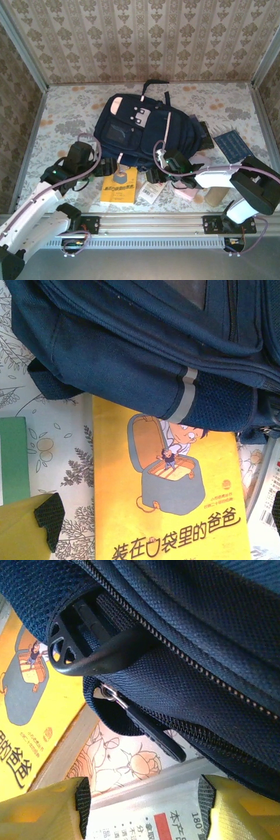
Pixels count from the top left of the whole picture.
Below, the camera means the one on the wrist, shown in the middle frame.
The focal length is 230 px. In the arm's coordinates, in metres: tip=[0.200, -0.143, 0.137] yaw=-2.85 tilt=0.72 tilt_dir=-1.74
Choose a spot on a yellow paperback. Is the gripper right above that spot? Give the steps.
Yellow paperback: at (115, 472)
Spot straight below the gripper: (120, 482)
Gap right in the image ≈ -0.004 m
Gap up in the image ≈ 0.008 m
Image right, in the arm's axes = (cos(yaw), sin(yaw)) = (cos(-2.85), sin(-2.85)) = (-0.958, -0.287)
Image up, in the arm's axes = (-sin(yaw), cos(yaw)) = (0.287, -0.958)
Move = gap right × image right + gap up × image up = -0.004 × (-0.958, -0.287) + 0.008 × (0.287, -0.958) = (0.006, -0.007) m
Target = tip + move = (0.200, -0.143) + (0.006, -0.007) = (0.206, -0.150) m
Length of the move = √(0.006² + (-0.007)²) = 0.009 m
Lined up (within 0.02 m)? 0.009 < 0.02, so yes
